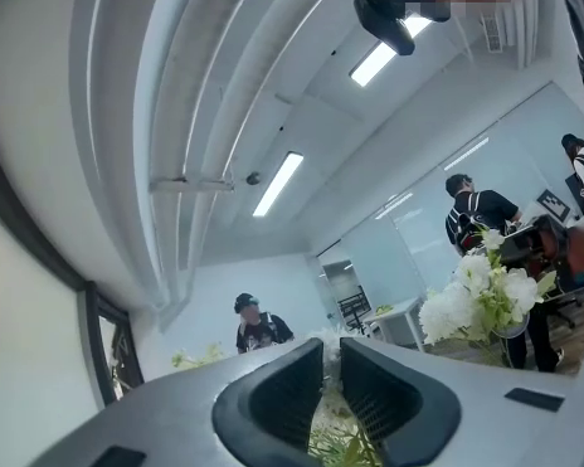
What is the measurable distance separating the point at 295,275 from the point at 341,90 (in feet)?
10.119

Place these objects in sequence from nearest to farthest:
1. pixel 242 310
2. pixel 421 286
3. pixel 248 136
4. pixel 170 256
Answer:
1. pixel 170 256
2. pixel 242 310
3. pixel 248 136
4. pixel 421 286

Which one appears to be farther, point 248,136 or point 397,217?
point 397,217

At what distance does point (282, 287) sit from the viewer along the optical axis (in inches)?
133.17

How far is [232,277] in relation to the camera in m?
3.129

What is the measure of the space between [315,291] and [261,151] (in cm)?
263.1

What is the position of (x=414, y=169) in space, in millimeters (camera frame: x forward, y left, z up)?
(2344, -1744, 972)

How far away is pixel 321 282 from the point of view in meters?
3.746

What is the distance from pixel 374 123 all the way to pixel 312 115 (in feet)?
3.427

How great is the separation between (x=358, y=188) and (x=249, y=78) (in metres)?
2.871

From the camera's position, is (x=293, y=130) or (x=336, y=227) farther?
(x=336, y=227)

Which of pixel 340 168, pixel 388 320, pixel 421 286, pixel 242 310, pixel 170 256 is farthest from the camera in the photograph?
pixel 340 168

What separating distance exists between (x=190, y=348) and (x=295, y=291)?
193.9 cm

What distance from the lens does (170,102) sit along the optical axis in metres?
0.526

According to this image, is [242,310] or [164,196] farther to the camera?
[242,310]

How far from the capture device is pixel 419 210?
7.871 ft

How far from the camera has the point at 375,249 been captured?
3.028 m

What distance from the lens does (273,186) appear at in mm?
2347

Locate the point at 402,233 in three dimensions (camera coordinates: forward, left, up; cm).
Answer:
(263.9, -170.0, 1.7)

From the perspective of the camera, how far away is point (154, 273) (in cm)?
158.0

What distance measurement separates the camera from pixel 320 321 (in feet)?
10.608

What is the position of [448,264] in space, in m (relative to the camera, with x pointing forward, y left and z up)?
(2.068, -2.153, -0.420)

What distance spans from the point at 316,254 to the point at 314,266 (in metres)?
0.282
